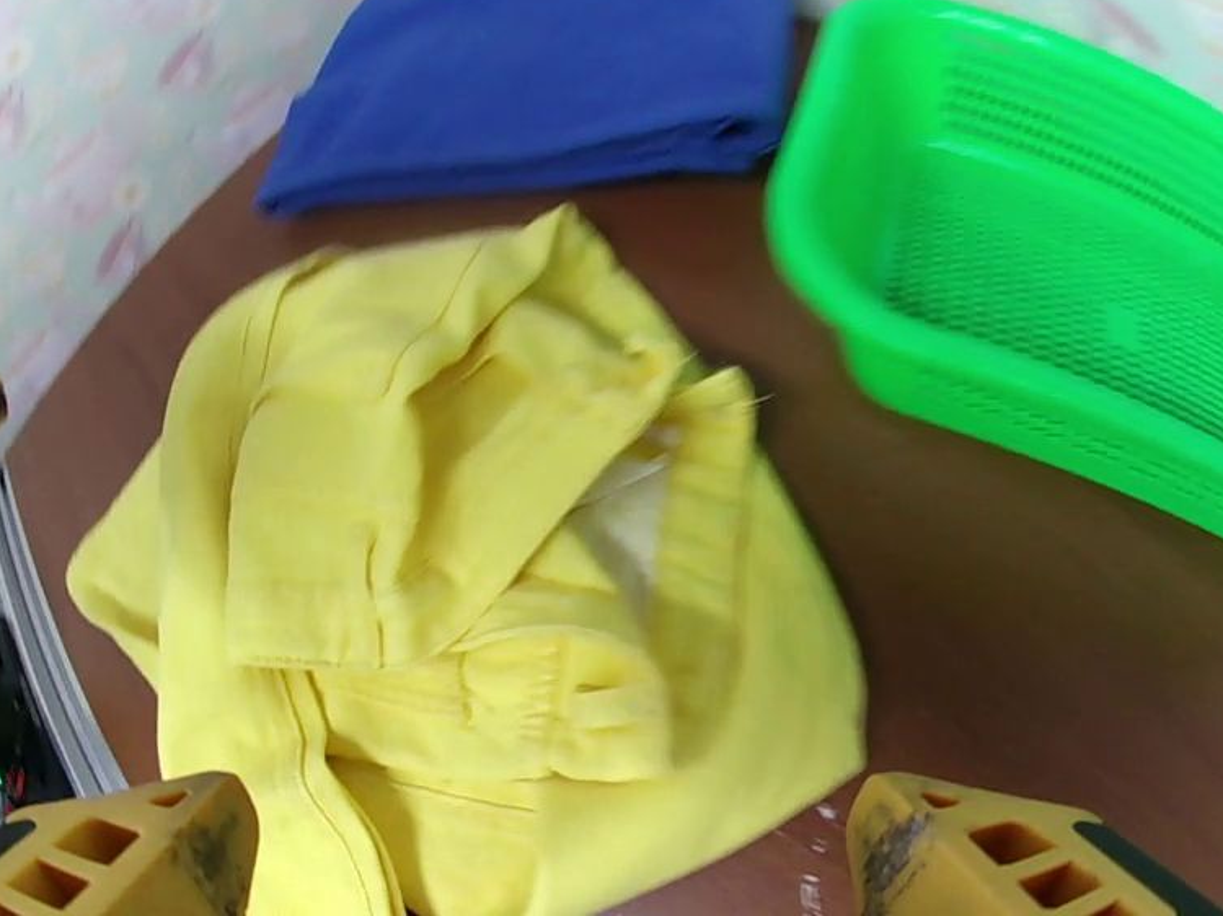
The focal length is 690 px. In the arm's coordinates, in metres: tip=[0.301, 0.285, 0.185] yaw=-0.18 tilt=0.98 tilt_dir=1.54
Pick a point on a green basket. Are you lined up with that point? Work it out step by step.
Green basket: pixel (1003, 209)
Going straight down, the gripper lands at: (671, 798)
Error right in the picture ~ 0.208 m
Error up in the picture ~ 0.261 m
Picture right, in the arm's axes = (cos(yaw), sin(yaw)) = (cos(-0.18), sin(-0.18)) = (0.984, -0.179)
Picture up, in the arm's axes = (-sin(yaw), cos(yaw)) = (0.179, 0.984)
Move = error right * picture right + error up * picture up = 0.208 * (0.984, -0.179) + 0.261 * (0.179, 0.984) = (0.251, 0.220) m
Goal = tip + move = (0.301, 0.285) + (0.251, 0.220) = (0.552, 0.505) m
Length of the move = sqrt(0.251**2 + 0.220**2) = 0.334 m
Lined up (within 0.02 m)? 0.334 >= 0.02, so no
